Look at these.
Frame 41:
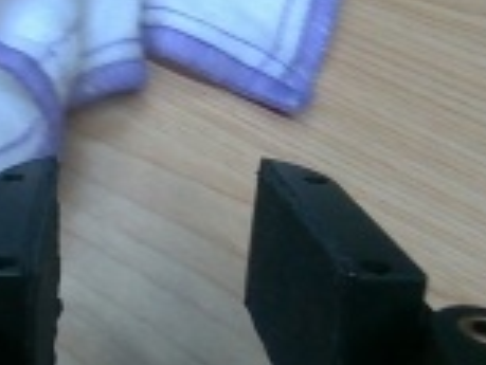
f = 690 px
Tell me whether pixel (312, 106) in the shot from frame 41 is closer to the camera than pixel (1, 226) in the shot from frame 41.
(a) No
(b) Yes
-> (a) No
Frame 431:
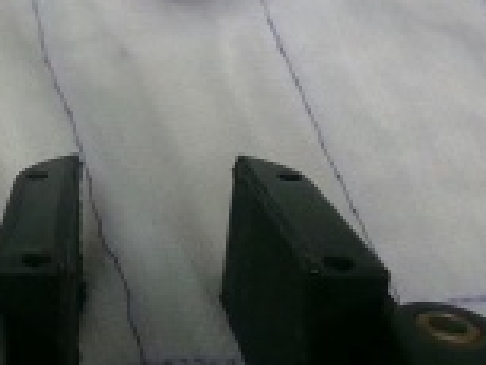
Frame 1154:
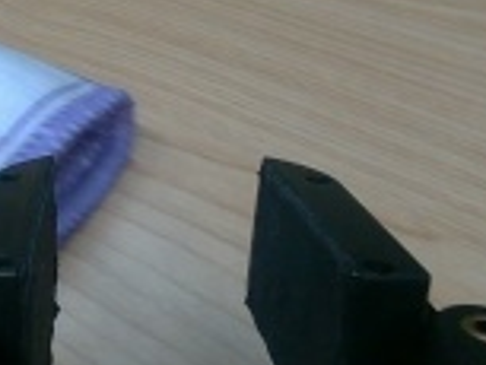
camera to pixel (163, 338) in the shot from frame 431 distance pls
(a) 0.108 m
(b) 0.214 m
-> (a) 0.108 m
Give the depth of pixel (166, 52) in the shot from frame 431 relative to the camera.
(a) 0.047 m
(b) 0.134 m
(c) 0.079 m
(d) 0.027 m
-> (b) 0.134 m
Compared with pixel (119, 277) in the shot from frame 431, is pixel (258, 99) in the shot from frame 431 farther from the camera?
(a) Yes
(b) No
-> (a) Yes
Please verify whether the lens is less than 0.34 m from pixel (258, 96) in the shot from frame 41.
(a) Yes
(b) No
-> (a) Yes
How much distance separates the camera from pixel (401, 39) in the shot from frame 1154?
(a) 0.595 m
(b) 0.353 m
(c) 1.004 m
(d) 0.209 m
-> (d) 0.209 m
